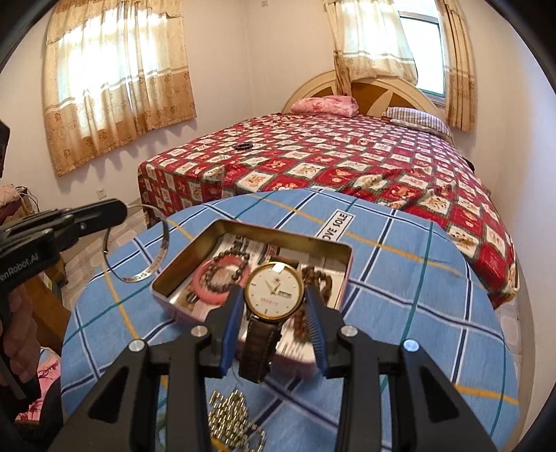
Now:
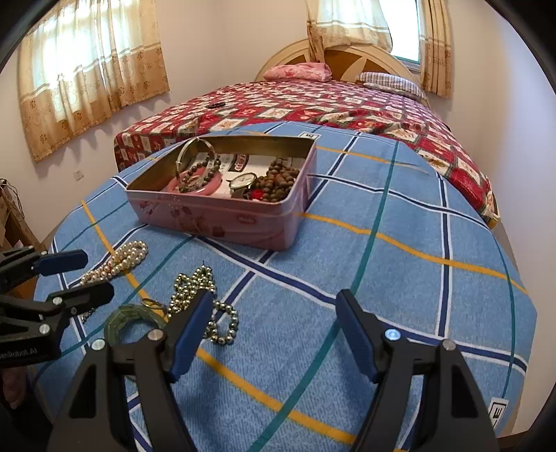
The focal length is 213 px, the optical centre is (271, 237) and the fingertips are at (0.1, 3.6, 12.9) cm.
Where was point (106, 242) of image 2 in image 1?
[133, 331]
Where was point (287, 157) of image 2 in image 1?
[321, 256]
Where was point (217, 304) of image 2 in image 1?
[248, 424]
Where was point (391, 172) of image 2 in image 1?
[423, 276]
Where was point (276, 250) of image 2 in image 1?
[303, 378]
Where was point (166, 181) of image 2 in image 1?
[192, 266]
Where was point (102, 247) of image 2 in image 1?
[130, 336]
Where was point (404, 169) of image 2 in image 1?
[436, 269]
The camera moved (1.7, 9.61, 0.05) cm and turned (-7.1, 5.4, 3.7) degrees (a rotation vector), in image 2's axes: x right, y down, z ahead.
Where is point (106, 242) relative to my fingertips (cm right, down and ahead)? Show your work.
In image 1: (133, 331)
Lens distortion: too large to triangulate
Depth by eye ~ 20.1 cm
Right of the camera ~ -20.0 cm
Down from the camera ~ 0.6 cm
From the fingertips = (right, down, depth) - fingertips = (-20.0, 0.6, 20.1) - (0.1, 3.6, 12.9) = (-20.1, -3.0, 7.2) cm
Between the fingers? no
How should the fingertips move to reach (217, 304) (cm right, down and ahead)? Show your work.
In image 1: (248, 424)
Lens distortion: too large to triangulate
Depth by eye ~ 14.5 cm
Right of the camera ~ -3.9 cm
Down from the camera ~ 4.9 cm
From the fingertips = (right, down, depth) - fingertips = (-3.9, 4.9, 14.5) - (0.1, 3.6, 12.9) = (-4.0, 1.3, 1.6) cm
Between the fingers? maybe
